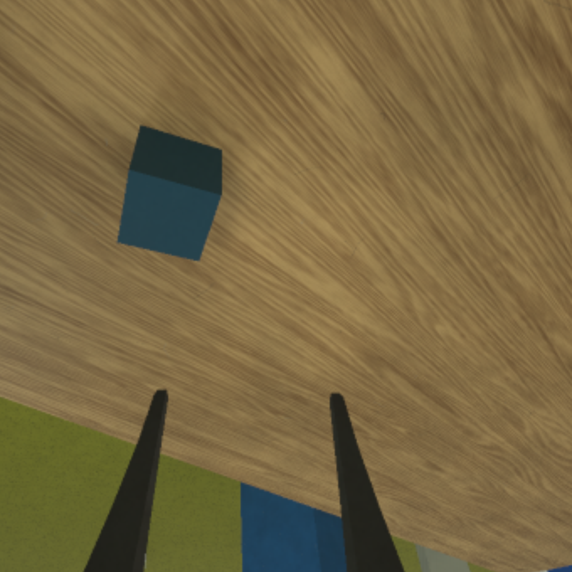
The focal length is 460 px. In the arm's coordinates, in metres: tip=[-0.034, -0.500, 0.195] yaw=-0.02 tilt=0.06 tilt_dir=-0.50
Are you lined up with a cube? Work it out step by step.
Cube: pixel (170, 194)
Where the gripper would land: (240, 193)
Error right in the image ≈ -0.025 m
Error up in the image ≈ 0.020 m
Image right, in the arm's axes = (cos(yaw), sin(yaw)) = (cos(-0.02), sin(-0.02)) = (1.000, -0.020)
Image up, in the arm's axes = (-sin(yaw), cos(yaw)) = (0.020, 1.000)
Move = error right × image right + error up × image up = -0.025 × (1.000, -0.020) + 0.020 × (0.020, 1.000) = (-0.025, 0.021) m
Target = tip + move = (-0.034, -0.500) + (-0.025, 0.021) = (-0.059, -0.479) m
Distance to move = √((-0.025)² + 0.021²) = 0.033 m
Lined up (within 0.02 m)? 0.033 ≥ 0.02, so no
